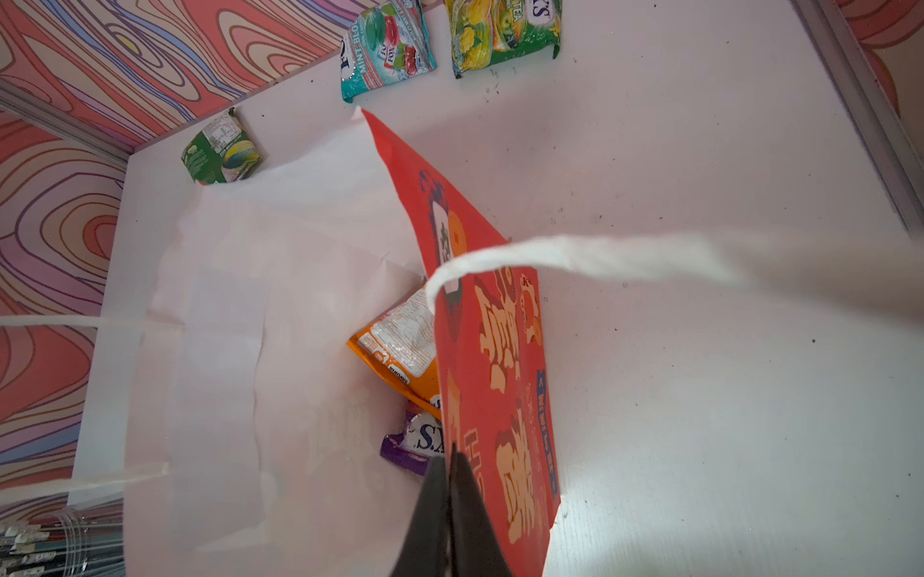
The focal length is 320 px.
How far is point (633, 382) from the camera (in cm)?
30.5
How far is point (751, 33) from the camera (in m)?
0.336
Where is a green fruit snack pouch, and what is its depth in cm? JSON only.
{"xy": [386, 55], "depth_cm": 47.0}
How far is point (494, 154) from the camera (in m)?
0.408
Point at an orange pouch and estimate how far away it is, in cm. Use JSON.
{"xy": [396, 345], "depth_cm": 26.4}
